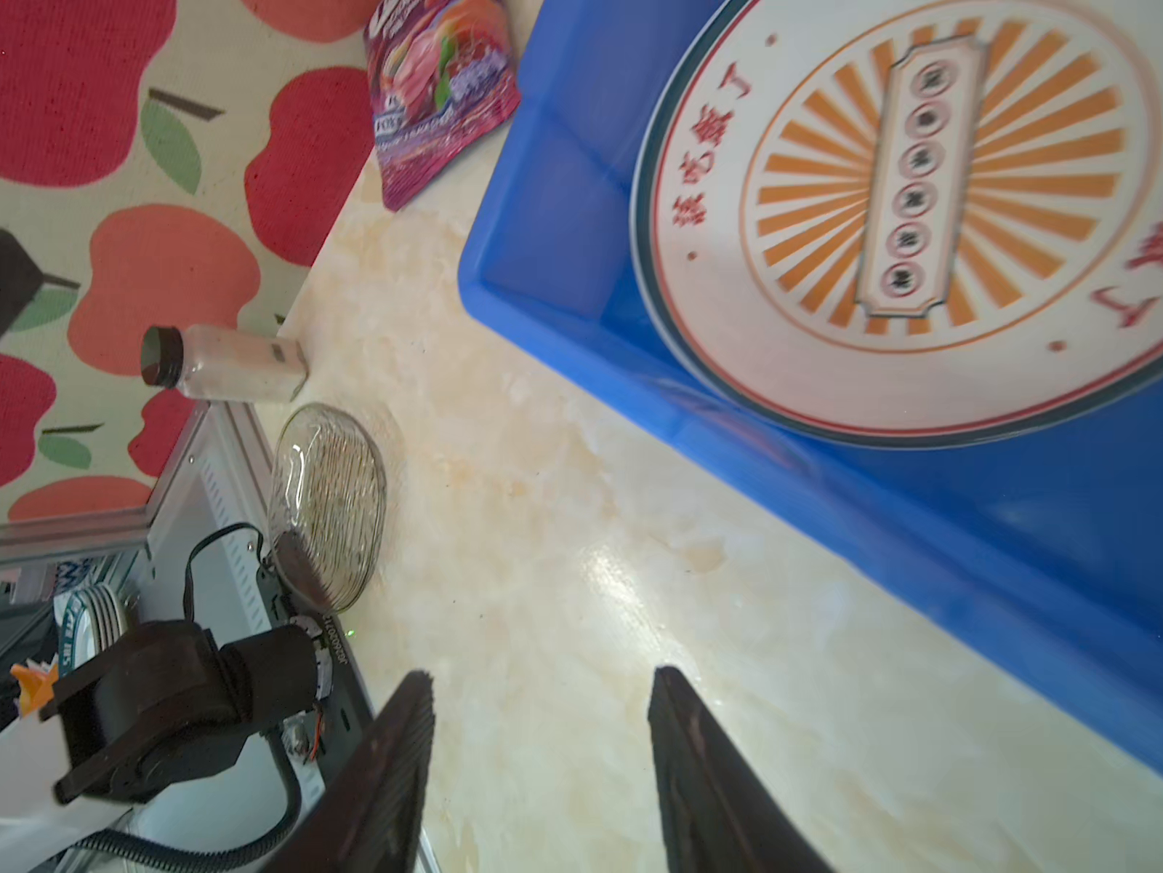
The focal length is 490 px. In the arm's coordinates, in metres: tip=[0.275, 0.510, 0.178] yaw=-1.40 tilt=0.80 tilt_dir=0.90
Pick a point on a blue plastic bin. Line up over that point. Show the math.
Blue plastic bin: at (1052, 540)
Spot straight below the gripper: (728, 562)
Offset right in the picture: about 0.106 m
Offset up in the picture: about 0.017 m
Picture right, in the arm's axes = (cos(yaw), sin(yaw)) = (cos(-1.40), sin(-1.40)) = (0.170, -0.985)
Picture up, in the arm's axes = (-sin(yaw), cos(yaw)) = (0.985, 0.170)
Move = offset right * picture right + offset up * picture up = 0.106 * (0.170, -0.985) + 0.017 * (0.985, 0.170) = (0.035, -0.102) m
New position = tip + move = (0.275, 0.510) + (0.035, -0.102) = (0.310, 0.408) m
Distance to move = sqrt(0.035^2 + (-0.102)^2) = 0.108 m
Lined up already (within 0.02 m)? 0.108 >= 0.02, so no
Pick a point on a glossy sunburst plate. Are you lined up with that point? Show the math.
Glossy sunburst plate: at (932, 210)
Spot straight below the gripper: (728, 562)
Offset right in the picture: about 0.079 m
Offset up in the picture: about 0.121 m
Picture right, in the arm's axes = (cos(yaw), sin(yaw)) = (cos(-1.40), sin(-1.40)) = (0.170, -0.985)
Picture up, in the arm's axes = (-sin(yaw), cos(yaw)) = (0.985, 0.170)
Move = offset right * picture right + offset up * picture up = 0.079 * (0.170, -0.985) + 0.121 * (0.985, 0.170) = (0.133, -0.057) m
New position = tip + move = (0.275, 0.510) + (0.133, -0.057) = (0.408, 0.453) m
Distance to move = sqrt(0.133^2 + (-0.057)^2) = 0.145 m
Lined up (within 0.02 m)? 0.145 >= 0.02, so no
